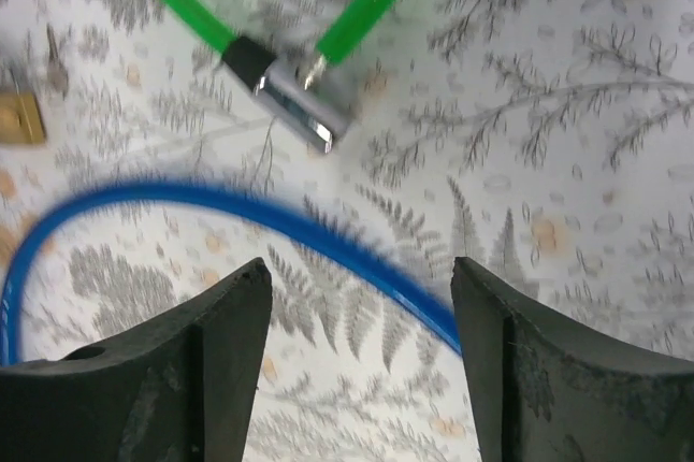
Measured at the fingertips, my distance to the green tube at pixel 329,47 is 8.7 centimetres.
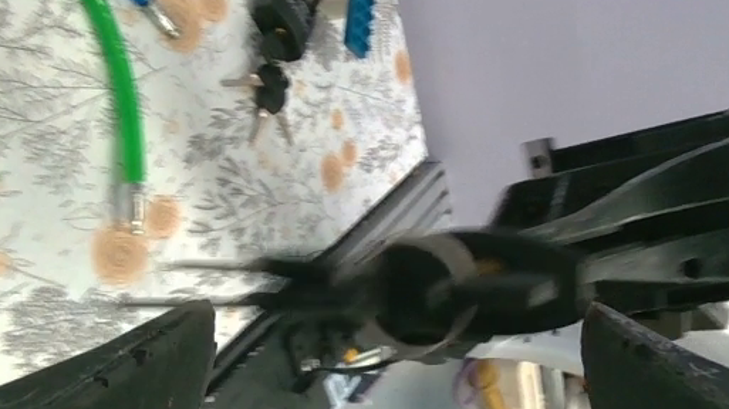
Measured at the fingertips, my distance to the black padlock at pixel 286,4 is 42.5 centimetres.
